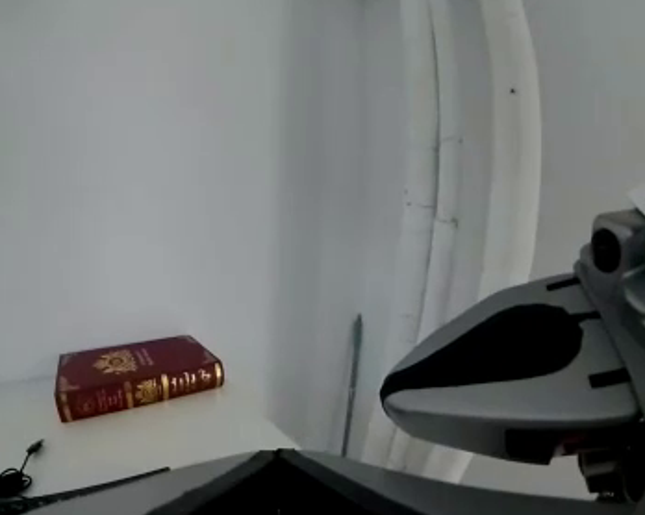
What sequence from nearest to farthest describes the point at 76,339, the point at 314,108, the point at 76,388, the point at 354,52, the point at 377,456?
1. the point at 76,388
2. the point at 76,339
3. the point at 377,456
4. the point at 314,108
5. the point at 354,52

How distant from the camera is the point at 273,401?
740 mm

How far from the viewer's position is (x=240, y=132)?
2.042 ft

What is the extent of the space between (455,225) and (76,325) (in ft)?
2.467

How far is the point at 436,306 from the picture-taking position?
55.3 centimetres

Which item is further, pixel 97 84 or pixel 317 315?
pixel 317 315

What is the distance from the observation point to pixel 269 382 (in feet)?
2.386

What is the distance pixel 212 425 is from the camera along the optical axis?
1.079ft

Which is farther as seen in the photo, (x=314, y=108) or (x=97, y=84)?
(x=314, y=108)

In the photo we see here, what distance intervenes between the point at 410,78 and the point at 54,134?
0.710 meters

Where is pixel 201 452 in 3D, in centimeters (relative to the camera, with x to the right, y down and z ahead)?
(-14.3, 24.0, 26.9)

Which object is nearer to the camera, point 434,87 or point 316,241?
point 434,87

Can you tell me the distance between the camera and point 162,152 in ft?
1.649

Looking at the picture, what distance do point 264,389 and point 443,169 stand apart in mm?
694

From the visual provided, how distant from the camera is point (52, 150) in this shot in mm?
357

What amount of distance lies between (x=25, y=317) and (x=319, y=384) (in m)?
0.829

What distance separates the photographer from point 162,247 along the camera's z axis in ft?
1.689

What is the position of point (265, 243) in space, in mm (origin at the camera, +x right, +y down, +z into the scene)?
(-139, -37, 692)

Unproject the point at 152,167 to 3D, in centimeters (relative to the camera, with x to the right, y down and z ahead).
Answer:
(-32.8, -19.2, 49.2)

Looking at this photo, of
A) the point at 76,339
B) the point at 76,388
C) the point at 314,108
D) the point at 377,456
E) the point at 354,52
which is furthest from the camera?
the point at 354,52

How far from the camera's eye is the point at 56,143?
36.0 cm

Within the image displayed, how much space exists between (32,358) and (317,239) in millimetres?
747

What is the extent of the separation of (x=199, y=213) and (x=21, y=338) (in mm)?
440
